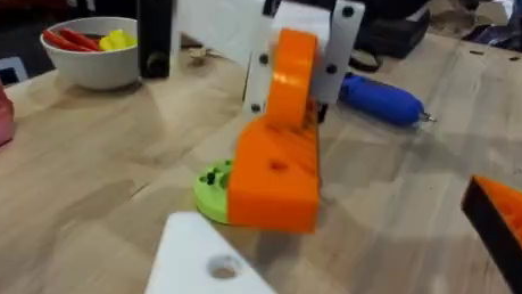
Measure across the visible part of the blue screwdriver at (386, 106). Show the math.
Physical size ≈ 4.7 cm
Edges: (382, 120), (393, 87)
Size in the image = √((393 − 382)² + (120 − 87)²) = 35 px
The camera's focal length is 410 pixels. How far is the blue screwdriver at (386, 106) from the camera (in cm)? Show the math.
Depth = focal length × physical size / size in the image = 410 × 4.7 / 35 = 55.1 cm
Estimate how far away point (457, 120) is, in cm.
59.9
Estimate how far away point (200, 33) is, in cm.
33.7
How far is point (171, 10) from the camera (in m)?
0.342
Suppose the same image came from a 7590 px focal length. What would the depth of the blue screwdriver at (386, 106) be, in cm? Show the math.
Depth = focal length × physical size / size in the image = 7590 × 4.7 / 35 = 1019.2 cm
